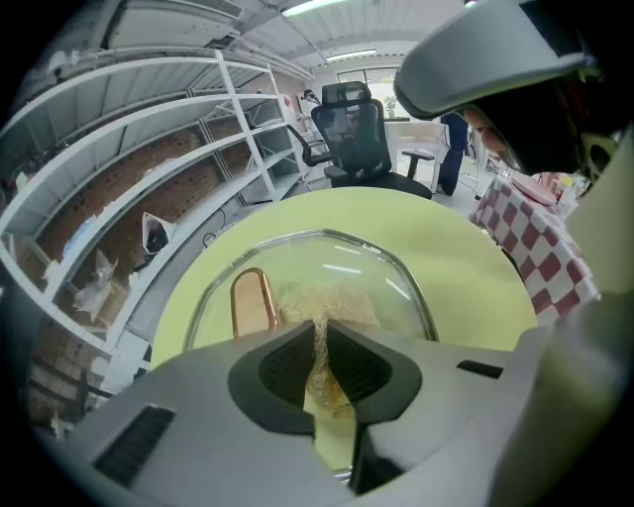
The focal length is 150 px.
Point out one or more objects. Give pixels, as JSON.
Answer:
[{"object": "glass pot lid", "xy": [357, 265]}]

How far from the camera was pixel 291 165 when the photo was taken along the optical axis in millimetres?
2439

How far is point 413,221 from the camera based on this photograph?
22.7 cm

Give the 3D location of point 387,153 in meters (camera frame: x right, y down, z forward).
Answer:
(0.517, -0.713, 0.956)

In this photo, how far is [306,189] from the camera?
92.38 inches

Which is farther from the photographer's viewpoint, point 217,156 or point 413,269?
point 217,156

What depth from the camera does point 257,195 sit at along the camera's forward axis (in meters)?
2.167

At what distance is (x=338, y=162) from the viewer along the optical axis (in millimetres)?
971

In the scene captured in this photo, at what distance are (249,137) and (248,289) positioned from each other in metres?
1.800

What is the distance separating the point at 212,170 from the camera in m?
1.552

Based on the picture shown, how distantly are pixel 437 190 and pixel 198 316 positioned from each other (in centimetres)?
237.5

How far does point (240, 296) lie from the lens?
111 mm

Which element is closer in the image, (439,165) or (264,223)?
(264,223)

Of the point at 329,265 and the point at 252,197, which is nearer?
the point at 329,265

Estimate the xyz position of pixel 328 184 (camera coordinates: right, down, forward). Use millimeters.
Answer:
(158, -1037, 2299)

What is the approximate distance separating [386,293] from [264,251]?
207mm

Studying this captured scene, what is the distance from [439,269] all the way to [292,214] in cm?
28.9

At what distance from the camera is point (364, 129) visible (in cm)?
86.0
